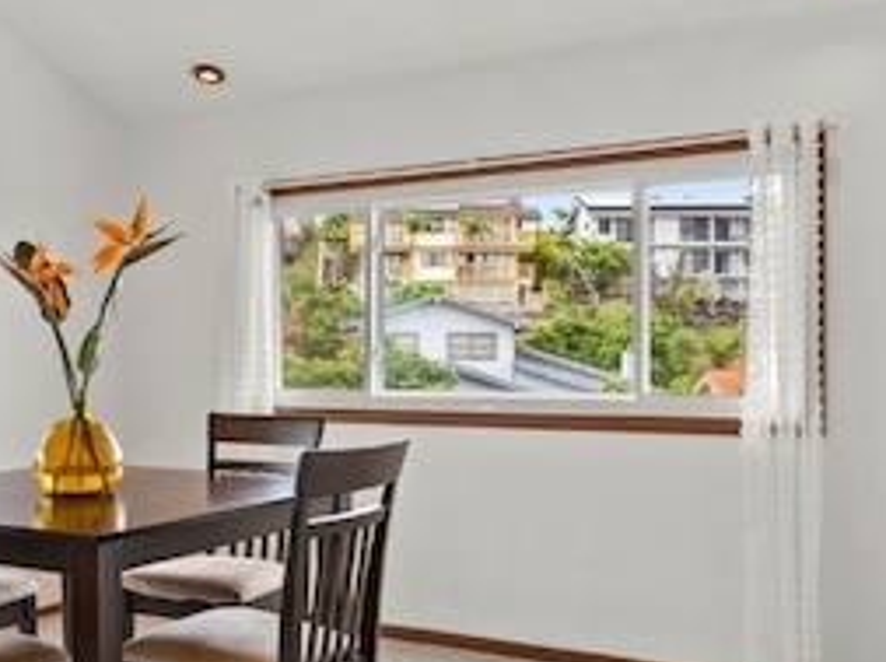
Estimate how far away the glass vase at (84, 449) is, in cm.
246.7
